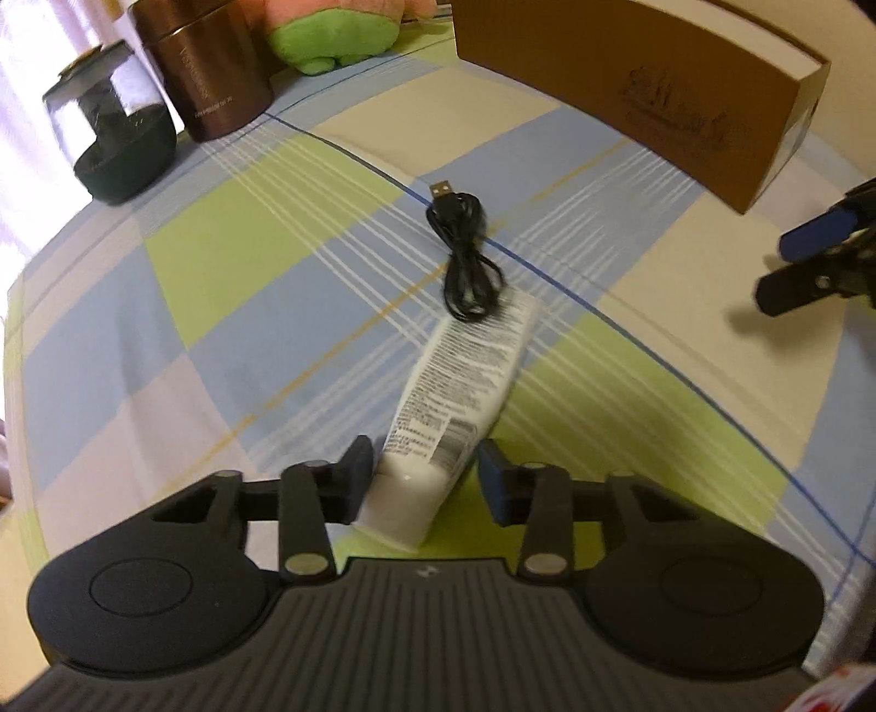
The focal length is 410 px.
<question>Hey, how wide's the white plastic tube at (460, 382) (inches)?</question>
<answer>Looks like 1.5in.</answer>
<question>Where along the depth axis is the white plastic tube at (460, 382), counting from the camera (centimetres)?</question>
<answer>Roughly 17.0cm.</answer>
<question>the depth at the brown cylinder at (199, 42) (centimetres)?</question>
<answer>Estimated at 26.6cm.</answer>
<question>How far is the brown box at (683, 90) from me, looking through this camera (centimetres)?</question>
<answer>Maybe 20.0cm.</answer>
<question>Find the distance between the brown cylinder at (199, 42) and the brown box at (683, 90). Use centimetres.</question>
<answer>That's roughly 42.2cm.</answer>
